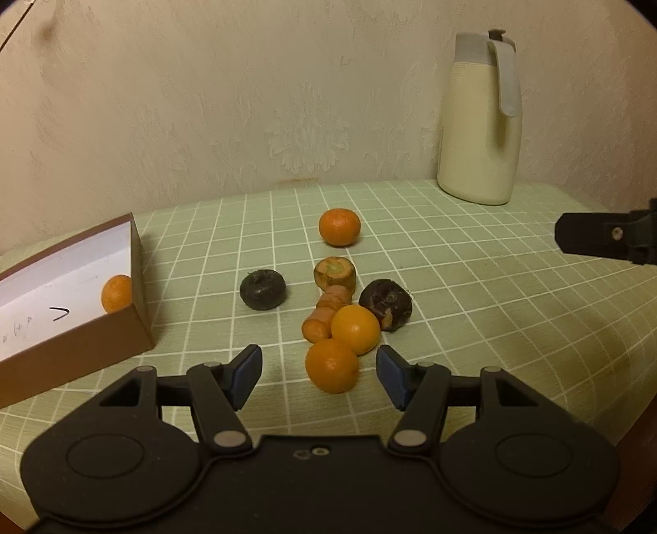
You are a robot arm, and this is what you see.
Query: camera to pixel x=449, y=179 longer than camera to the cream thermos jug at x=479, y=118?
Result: Yep.
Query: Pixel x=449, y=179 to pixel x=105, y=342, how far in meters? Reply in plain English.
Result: The distance from pixel x=449, y=179 to pixel x=105, y=342 is 0.480 m.
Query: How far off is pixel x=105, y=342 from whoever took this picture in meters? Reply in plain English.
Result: The estimated depth of pixel x=105, y=342 from the camera is 0.185 m.
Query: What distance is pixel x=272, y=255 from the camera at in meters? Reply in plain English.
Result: Measured from the camera, pixel x=272, y=255 is 0.316 m away.
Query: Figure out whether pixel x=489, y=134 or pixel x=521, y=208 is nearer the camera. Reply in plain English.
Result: Looking at pixel x=521, y=208 and pixel x=489, y=134, what sits nearer the lens is pixel x=489, y=134.
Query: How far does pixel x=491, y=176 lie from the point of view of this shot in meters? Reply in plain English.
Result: The distance between the camera and pixel x=491, y=176 comes out to 0.381 m.
